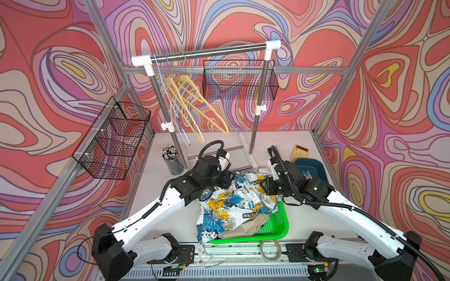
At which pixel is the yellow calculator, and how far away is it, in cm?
(298, 151), 109.1 cm
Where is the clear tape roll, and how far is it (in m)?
(262, 254), 0.732 m
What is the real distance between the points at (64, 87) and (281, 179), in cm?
80.4
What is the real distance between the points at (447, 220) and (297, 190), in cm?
46.0
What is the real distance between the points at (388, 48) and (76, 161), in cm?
128.1
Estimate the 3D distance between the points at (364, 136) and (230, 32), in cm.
80.5
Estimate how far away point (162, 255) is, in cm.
60.5
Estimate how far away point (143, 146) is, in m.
1.159
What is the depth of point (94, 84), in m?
0.728
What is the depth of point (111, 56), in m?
0.832
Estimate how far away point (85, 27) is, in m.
0.689
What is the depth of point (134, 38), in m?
0.812
